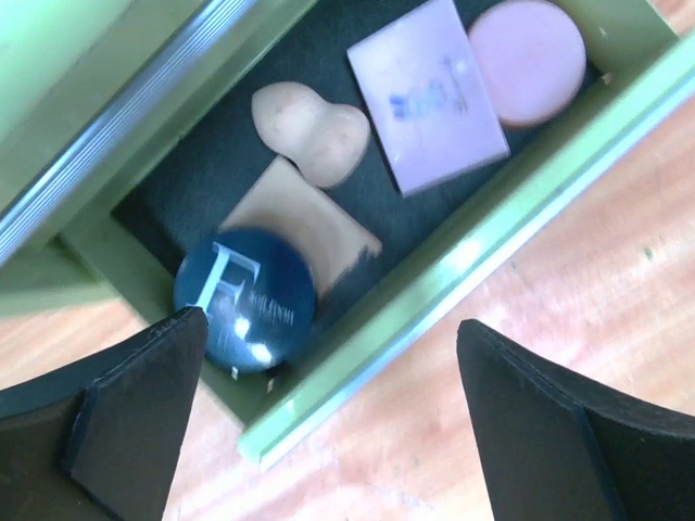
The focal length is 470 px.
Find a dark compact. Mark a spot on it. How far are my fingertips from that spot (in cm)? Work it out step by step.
Where the fingertips would meet: at (330, 323), depth ~ 14.9 cm
Dark compact: at (244, 296), depth ~ 20.6 cm
Forward = object depth - fingertip depth = 20.6 - 14.9 = 5.7 cm
Right of the fingertips ~ -3.8 cm
Down from the fingertips ~ -0.5 cm
Distance = sqrt(forward**2 + right**2 + down**2) = sqrt(5.7**2 + (-3.8)**2 + (-0.5)**2) = 6.9 cm
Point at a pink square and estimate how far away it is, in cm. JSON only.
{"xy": [429, 92], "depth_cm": 20.8}
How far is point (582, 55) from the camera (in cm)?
20.5
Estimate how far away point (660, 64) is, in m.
0.169
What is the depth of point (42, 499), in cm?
6.8
